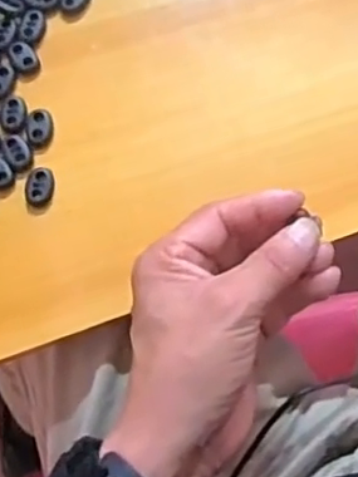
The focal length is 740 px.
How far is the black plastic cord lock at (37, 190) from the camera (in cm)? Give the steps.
Edges: (39, 167), (39, 209)
True size ≈ 2.3 cm
Size in pixels = 209 - 167 = 42 px
Depth = focal length * true size / size in pixels = 740 * 2.3 / 42 = 40.5 cm
